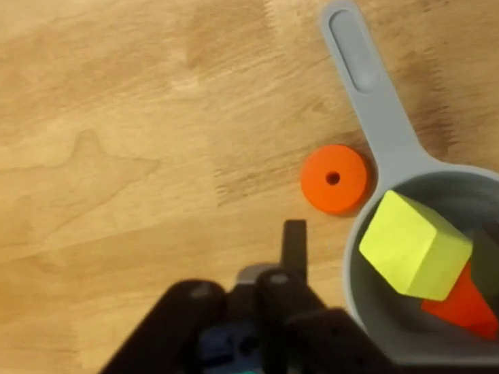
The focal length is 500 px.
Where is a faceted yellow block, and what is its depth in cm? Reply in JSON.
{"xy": [413, 246], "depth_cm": 19.2}
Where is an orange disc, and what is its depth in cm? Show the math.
Location: (334, 175)
Endpoints: (335, 145), (335, 214)
Apparent size = 214 - 145 = 69 px
Actual size ≈ 3.6 cm
Depth = focal length × actual size / apparent size = 500 × 3.6 / 69 = 26.1 cm
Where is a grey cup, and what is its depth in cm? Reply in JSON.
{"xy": [470, 194], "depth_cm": 21.6}
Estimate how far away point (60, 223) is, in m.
0.321
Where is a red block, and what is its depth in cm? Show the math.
Location: (464, 309)
Endpoints: (450, 292), (490, 339)
Apparent size = √((490 - 450)² + (339 - 292)²) = 62 px
Actual size ≈ 2.6 cm
Depth = focal length × actual size / apparent size = 500 × 2.6 / 62 = 21.0 cm
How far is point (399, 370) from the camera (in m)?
0.085
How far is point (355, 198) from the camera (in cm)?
25.5
